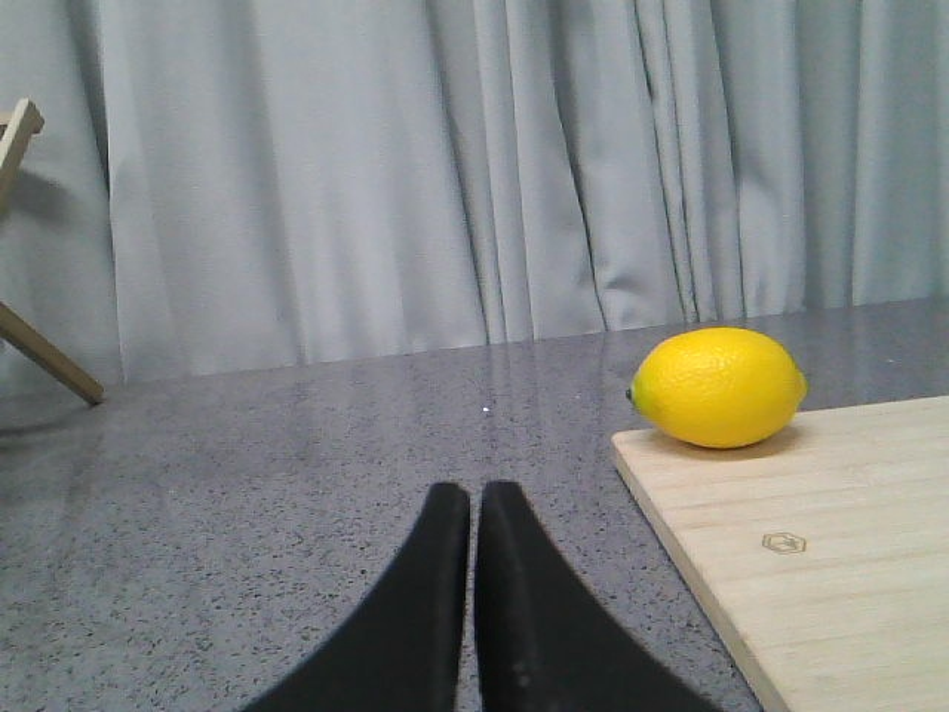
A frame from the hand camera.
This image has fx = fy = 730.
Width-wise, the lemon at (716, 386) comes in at 8.8cm.
